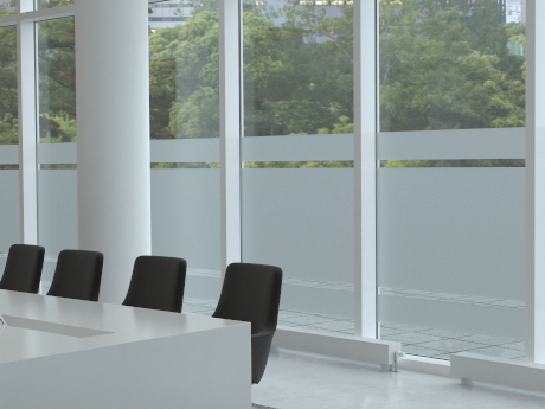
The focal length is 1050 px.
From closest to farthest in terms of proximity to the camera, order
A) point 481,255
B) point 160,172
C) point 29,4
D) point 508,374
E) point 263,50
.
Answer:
point 508,374 → point 481,255 → point 263,50 → point 160,172 → point 29,4

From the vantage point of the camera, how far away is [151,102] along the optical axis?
33.7ft

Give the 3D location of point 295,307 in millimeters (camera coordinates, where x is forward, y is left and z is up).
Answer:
(8971, -200, -881)

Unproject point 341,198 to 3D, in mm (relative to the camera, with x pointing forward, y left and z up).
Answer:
(8551, -567, 48)

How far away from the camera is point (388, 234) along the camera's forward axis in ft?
26.9

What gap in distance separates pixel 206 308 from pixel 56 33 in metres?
3.58

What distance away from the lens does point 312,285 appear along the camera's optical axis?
348 inches

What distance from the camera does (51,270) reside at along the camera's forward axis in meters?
11.5

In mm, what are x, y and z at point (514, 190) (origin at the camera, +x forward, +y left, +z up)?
(7326, -1707, 100)

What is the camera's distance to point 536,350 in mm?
7064

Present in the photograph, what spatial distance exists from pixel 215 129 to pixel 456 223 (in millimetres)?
2820

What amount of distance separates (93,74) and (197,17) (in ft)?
3.68

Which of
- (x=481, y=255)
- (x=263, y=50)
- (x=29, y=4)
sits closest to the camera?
(x=481, y=255)

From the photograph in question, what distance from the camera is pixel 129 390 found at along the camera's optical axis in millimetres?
4813

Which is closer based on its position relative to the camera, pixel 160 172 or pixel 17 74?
pixel 160 172

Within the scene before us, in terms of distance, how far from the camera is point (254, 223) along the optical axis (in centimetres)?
931

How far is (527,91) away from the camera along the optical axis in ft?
23.1

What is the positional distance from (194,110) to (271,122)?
1.02 meters

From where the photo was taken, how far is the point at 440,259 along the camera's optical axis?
7.83 meters

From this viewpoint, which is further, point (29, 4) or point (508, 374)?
point (29, 4)

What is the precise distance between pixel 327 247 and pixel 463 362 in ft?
6.05

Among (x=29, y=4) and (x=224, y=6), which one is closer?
(x=224, y=6)

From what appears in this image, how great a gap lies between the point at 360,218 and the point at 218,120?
6.70 feet
